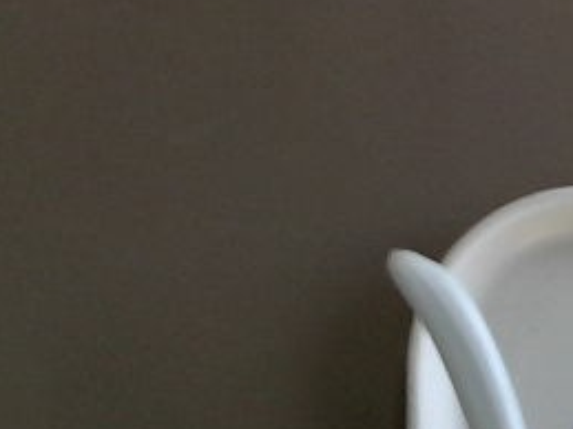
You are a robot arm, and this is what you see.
How far into the scene is the spot at pixel (213, 14), counting from the camera? Round it. Say it as you would aloud.

Twenty-three centimetres.

How far do you reckon the spot at pixel (213, 14) is from the spot at pixel (536, 16)? Round it. Say it as you would aloud.

Seven centimetres.

The spot at pixel (151, 43) is how far from the camera? Round it. Say it as you would aloud.

Twenty-three centimetres.

What's the range from the camera to the spot at pixel (131, 93)? Round it. Say it as you would aloud.

Twenty-three centimetres.

does the camera sit more than 9 centimetres from the spot at pixel (330, 23)
Reply YES or NO.

YES.

How far away does the spot at pixel (551, 5) sit from the point where this was shot? Round it. Say it as you would aloud.

Twenty-one centimetres.

Roughly how far is the spot at pixel (551, 5) from the spot at pixel (131, 93) in the actual scene? Round it. Say it as you would aloud.

Ten centimetres.

